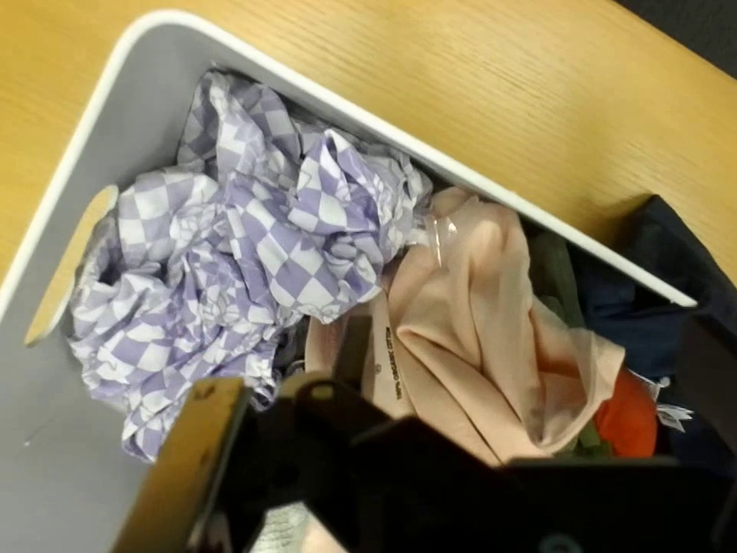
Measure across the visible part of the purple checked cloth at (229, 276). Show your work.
Physical span ≈ 11.6 cm
Opposite edges: (119, 198), (295, 323)
Span in the image = sqrt((295 - 119)^2 + (323 - 198)^2) = 216 px
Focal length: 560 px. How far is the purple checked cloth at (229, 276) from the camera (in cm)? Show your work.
Depth = focal length * physical span / span in the image = 560 * 11.6 / 216 = 30.1 cm
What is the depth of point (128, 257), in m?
0.31
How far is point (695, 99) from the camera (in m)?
0.44
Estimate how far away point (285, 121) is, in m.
0.36
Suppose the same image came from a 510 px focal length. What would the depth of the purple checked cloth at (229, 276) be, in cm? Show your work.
Depth = focal length * physical span / span in the image = 510 * 11.6 / 216 = 27.4 cm
